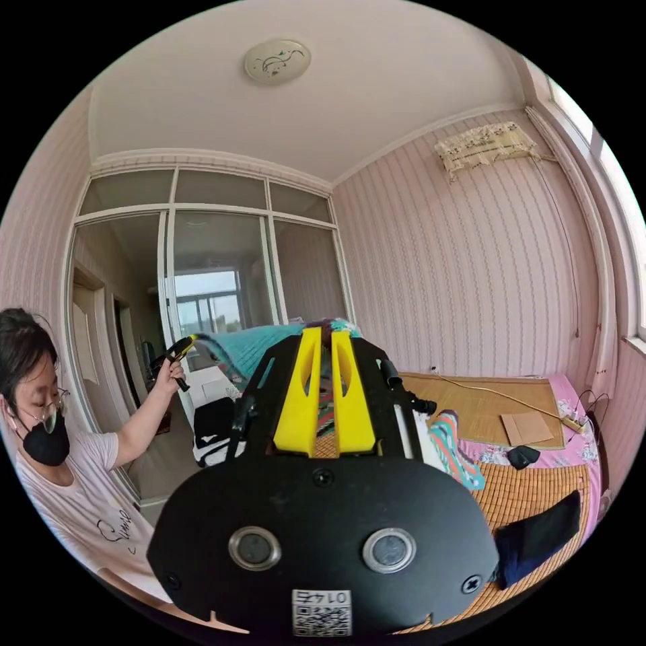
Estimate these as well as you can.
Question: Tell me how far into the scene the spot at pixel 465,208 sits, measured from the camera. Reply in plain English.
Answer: The distance from the camera to the spot at pixel 465,208 comes out to 1.15 m.

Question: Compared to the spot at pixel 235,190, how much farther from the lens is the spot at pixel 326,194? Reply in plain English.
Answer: The camera's distance to the spot at pixel 326,194 is greater than its distance to the spot at pixel 235,190 by 0.70 m.

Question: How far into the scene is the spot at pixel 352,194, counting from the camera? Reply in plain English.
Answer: Looking through the camera, the spot at pixel 352,194 is about 2.02 m away.

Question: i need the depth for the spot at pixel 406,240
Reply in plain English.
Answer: Measured from the camera, the spot at pixel 406,240 is 1.66 m away.

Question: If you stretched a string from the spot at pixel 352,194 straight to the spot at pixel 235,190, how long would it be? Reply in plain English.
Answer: Measured in 3D, the distance from the spot at pixel 352,194 to the spot at pixel 235,190 is 1.40 m.

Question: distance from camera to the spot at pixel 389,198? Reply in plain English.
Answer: Relative to the camera, the spot at pixel 389,198 sits at a depth of 1.68 m.

